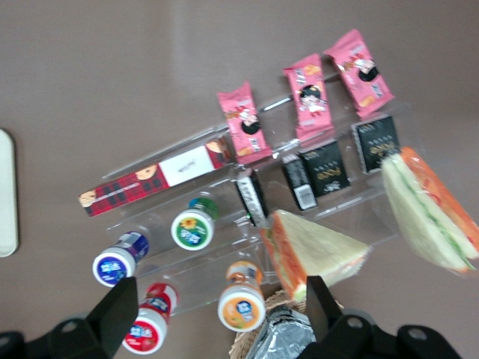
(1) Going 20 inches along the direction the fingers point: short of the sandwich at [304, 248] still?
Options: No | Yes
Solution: No
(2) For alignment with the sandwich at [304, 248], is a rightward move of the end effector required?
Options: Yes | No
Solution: Yes
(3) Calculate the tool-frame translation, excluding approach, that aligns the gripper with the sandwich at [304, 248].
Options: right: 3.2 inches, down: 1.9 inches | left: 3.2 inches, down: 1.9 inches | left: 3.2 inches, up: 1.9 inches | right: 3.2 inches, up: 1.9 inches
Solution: right: 3.2 inches, down: 1.9 inches
